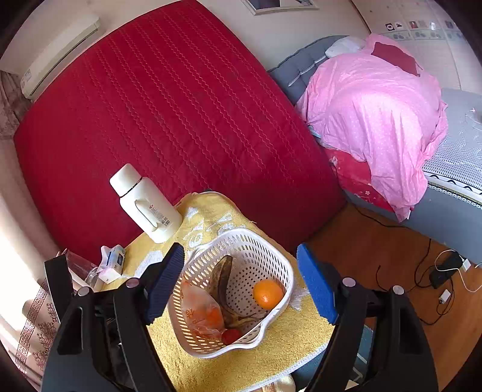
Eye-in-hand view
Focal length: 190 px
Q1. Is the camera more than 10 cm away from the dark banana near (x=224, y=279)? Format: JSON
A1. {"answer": true}

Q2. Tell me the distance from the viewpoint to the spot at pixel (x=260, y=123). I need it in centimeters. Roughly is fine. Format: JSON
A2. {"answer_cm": 95}

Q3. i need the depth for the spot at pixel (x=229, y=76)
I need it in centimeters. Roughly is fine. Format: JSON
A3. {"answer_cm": 89}

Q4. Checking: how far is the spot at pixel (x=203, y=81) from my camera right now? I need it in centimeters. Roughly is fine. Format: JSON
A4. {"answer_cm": 86}

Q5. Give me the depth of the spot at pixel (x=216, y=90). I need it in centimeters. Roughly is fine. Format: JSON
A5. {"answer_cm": 89}

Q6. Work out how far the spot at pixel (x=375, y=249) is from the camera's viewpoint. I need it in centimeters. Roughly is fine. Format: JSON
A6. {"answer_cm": 78}

